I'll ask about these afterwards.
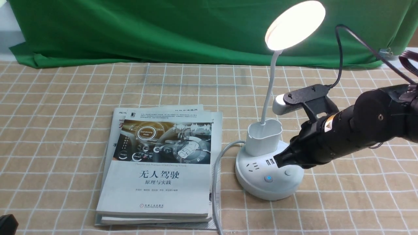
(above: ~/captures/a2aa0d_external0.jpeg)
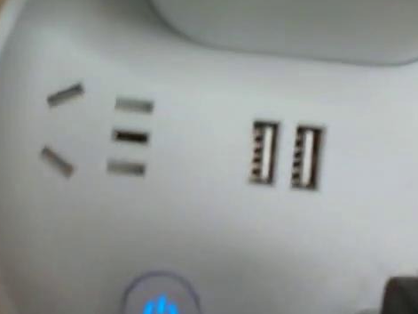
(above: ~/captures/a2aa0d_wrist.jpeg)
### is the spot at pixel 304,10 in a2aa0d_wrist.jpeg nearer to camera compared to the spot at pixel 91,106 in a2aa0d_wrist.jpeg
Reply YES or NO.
YES

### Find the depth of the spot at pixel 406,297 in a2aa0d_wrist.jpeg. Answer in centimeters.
10.4 cm

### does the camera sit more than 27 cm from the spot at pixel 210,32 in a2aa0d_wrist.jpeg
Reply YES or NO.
NO

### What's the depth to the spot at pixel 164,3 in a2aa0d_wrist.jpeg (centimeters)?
14.3 cm

